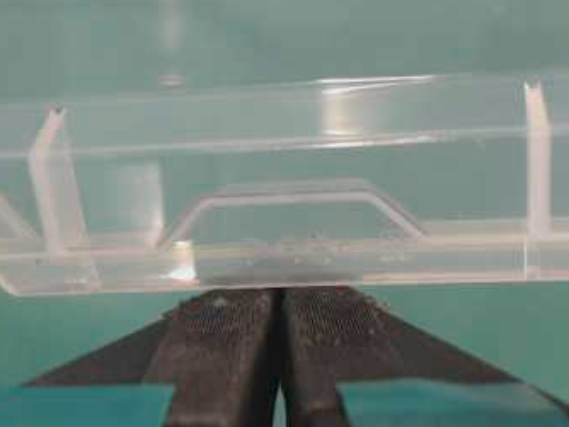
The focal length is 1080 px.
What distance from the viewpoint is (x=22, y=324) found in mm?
391

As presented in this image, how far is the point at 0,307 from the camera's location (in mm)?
387

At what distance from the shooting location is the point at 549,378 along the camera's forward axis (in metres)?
0.415

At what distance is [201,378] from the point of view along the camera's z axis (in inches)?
3.76

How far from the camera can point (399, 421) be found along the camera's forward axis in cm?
8.5

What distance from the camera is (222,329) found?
111 mm

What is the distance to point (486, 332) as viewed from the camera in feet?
1.325

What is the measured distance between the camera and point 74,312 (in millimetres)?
390
